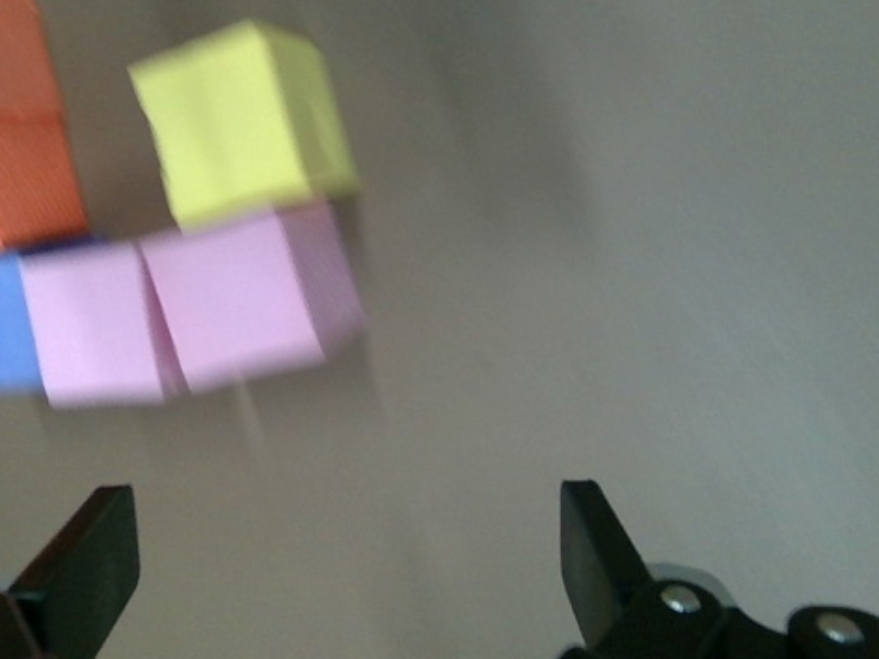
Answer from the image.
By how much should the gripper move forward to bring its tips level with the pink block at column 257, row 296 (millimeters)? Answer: Something like 122 mm.
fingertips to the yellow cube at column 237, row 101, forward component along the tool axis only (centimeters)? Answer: About 12.5 cm.
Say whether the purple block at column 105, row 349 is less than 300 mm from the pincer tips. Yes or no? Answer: Yes
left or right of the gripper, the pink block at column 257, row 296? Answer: Pretty sure it's left.
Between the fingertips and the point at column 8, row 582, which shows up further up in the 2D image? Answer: In the 2D image, the fingertips appear further up.
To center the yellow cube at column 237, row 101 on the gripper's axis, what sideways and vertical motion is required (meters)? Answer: Move 0.050 m left and 0.095 m up.
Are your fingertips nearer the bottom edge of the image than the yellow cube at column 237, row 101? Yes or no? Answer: Yes.
